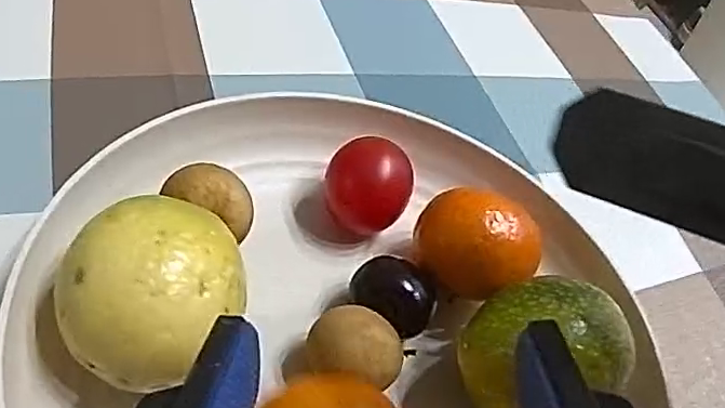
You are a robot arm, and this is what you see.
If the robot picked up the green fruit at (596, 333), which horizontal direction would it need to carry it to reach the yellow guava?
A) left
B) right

A) left

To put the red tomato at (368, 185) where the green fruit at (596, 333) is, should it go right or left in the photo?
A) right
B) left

A) right

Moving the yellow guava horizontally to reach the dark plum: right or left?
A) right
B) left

A) right

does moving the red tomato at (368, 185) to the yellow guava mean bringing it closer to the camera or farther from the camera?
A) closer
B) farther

A) closer

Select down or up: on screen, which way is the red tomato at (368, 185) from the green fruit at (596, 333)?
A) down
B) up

B) up

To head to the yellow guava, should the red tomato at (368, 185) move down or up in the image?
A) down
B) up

A) down

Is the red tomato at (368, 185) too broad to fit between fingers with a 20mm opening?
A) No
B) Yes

B) Yes

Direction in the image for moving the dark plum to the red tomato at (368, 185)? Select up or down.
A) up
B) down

A) up

